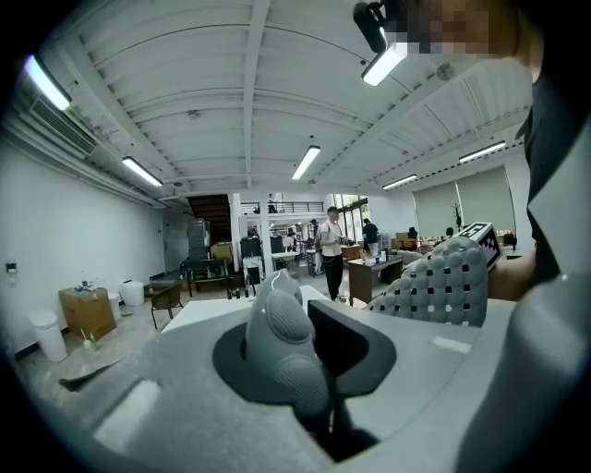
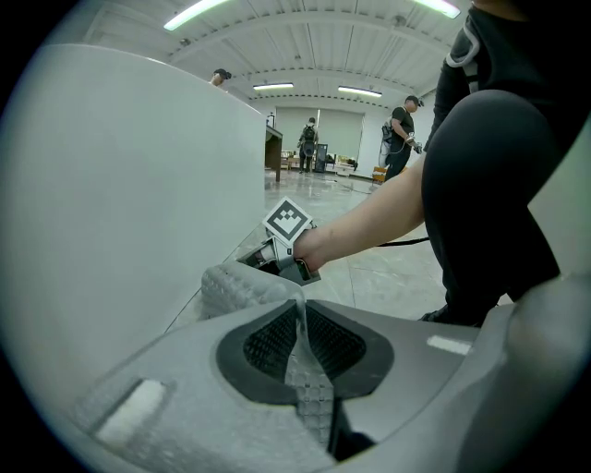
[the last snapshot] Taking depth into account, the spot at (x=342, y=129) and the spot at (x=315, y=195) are 4.75 metres apart.
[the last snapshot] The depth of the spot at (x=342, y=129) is 4.38 metres.
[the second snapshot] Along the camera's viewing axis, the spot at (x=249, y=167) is 0.57 metres out.
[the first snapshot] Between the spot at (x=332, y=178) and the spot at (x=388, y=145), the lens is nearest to the spot at (x=388, y=145).
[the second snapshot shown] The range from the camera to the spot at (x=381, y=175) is 3.94 metres.
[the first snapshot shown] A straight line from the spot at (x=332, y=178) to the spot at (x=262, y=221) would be 2.38 metres long.
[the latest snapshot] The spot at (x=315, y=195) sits 1.54 metres from the camera.
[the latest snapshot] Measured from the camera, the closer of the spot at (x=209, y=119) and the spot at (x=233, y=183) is the spot at (x=209, y=119).
